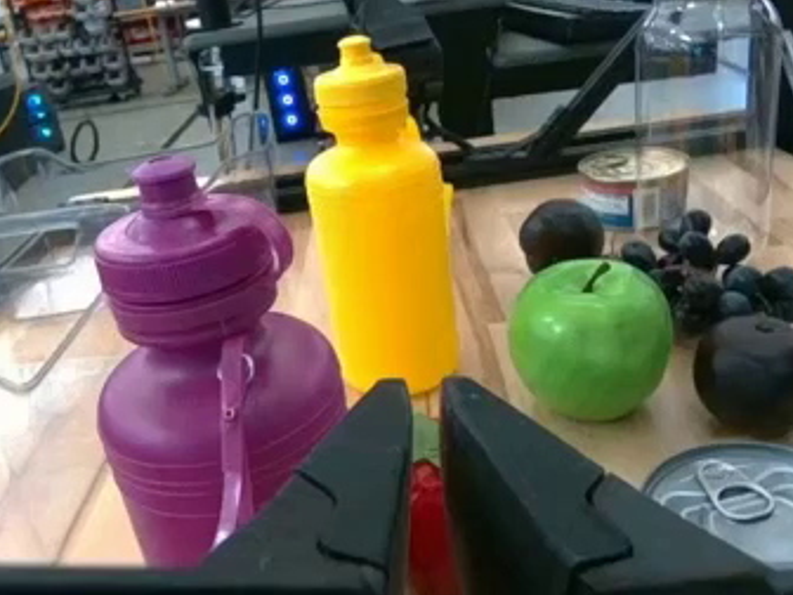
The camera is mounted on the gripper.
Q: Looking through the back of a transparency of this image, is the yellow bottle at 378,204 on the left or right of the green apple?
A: right
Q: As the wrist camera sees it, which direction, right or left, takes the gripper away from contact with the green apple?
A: left
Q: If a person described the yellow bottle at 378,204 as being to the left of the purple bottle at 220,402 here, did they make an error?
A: yes
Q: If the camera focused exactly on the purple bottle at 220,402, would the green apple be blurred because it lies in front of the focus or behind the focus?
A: behind the focus
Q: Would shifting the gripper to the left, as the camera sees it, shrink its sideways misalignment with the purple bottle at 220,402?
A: yes
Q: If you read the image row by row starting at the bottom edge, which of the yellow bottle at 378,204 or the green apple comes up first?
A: the green apple
